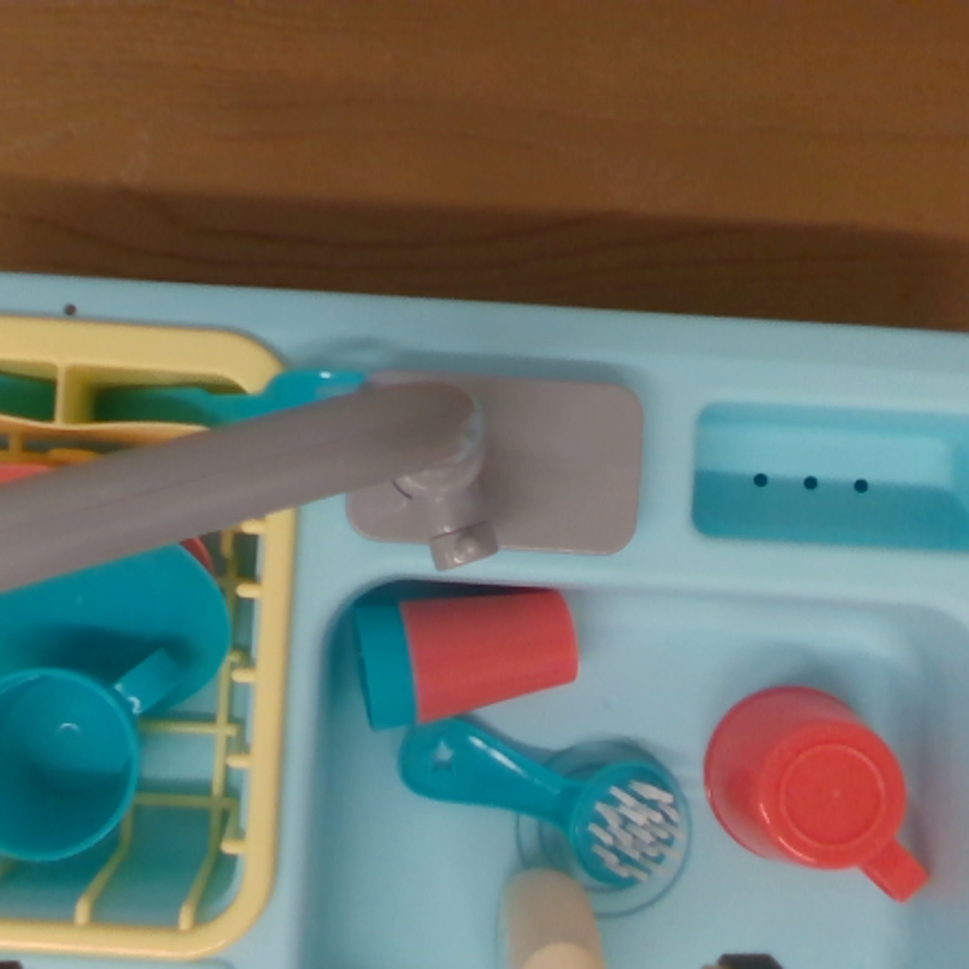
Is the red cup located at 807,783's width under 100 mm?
yes
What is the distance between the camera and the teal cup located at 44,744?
440 mm
